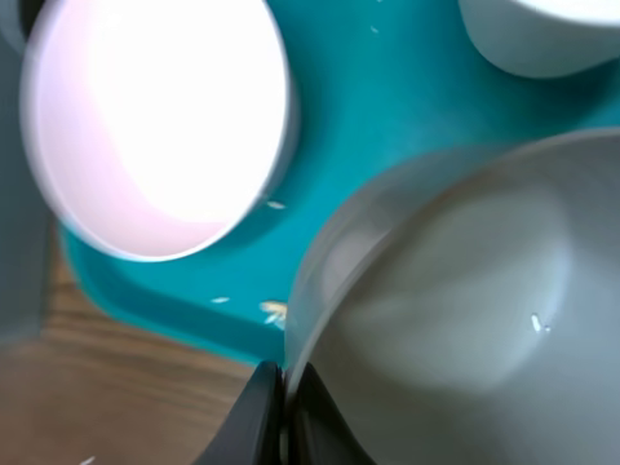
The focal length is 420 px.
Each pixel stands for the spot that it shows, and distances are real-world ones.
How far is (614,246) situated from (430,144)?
7.1 centimetres

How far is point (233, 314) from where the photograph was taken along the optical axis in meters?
0.20

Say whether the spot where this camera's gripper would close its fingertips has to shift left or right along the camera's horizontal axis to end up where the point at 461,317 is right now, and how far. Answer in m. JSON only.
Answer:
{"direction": "right", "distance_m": 0.054}

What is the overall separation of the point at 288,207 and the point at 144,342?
117 millimetres

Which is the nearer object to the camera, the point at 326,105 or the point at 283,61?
the point at 283,61

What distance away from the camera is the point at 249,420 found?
6.6 cm

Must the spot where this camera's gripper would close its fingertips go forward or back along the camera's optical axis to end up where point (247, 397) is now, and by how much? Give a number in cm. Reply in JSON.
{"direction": "back", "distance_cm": 2.1}

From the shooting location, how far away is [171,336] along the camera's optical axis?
0.20 meters

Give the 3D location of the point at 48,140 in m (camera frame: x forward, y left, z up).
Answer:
(0.176, 0.115, 0.040)

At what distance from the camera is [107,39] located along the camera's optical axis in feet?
0.59

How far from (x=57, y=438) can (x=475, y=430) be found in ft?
0.84

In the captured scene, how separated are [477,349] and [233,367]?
0.12 m

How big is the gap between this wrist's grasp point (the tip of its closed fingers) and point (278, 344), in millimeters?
99

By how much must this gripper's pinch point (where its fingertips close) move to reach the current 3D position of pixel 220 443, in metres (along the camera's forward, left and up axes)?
(-0.035, 0.007, 0.004)

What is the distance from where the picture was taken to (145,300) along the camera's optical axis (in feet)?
0.70

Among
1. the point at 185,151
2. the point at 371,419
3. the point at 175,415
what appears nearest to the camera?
the point at 371,419

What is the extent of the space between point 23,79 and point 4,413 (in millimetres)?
221

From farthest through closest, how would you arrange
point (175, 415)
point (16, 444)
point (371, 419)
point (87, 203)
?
point (16, 444), point (175, 415), point (87, 203), point (371, 419)

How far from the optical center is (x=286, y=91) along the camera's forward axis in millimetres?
141

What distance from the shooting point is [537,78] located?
156 millimetres

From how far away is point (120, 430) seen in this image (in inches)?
9.43

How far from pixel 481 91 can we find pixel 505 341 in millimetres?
92

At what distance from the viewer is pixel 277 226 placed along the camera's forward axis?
0.19m

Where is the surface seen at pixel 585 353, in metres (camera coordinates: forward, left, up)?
(0.133, -0.084, -0.037)

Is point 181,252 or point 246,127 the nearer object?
point 181,252

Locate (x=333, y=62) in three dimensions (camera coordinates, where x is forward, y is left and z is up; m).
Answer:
(0.178, -0.010, 0.072)
